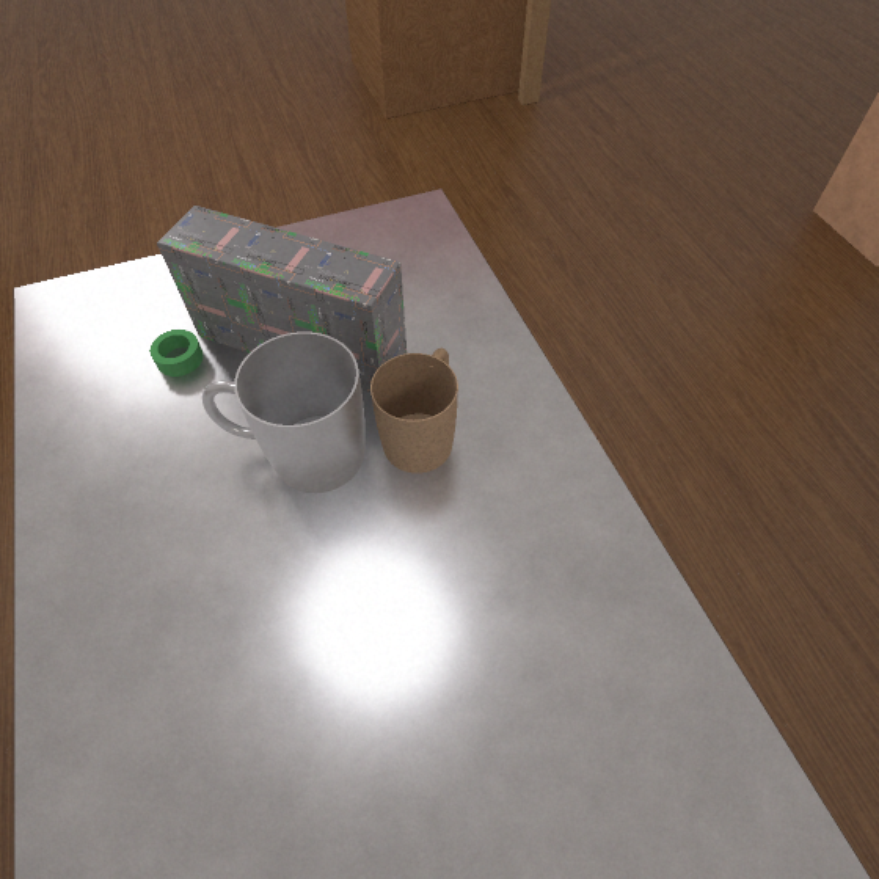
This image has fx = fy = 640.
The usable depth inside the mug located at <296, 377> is 107 mm.
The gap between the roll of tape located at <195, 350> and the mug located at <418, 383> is 213 mm.
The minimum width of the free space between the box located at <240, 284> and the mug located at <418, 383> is 30 mm.
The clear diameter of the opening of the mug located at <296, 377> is 94 mm.
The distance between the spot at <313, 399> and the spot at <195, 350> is 147 mm.
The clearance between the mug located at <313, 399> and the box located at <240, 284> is 35 mm.
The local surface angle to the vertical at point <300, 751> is 90 degrees.
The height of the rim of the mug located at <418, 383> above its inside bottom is 82 mm.
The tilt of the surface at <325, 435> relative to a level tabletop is 89 degrees.
